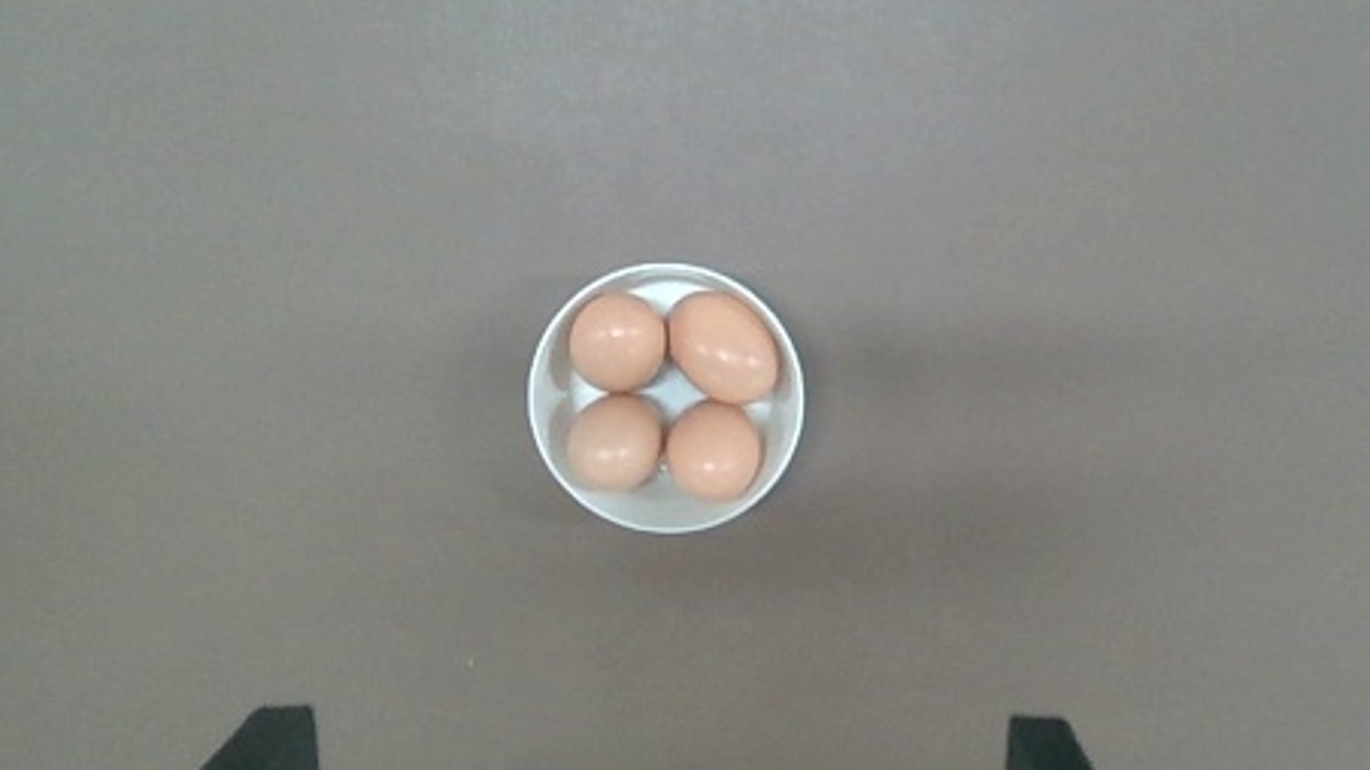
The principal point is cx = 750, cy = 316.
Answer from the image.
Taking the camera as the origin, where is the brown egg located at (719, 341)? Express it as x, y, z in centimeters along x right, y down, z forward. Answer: (-1.3, 1.0, 50.7)
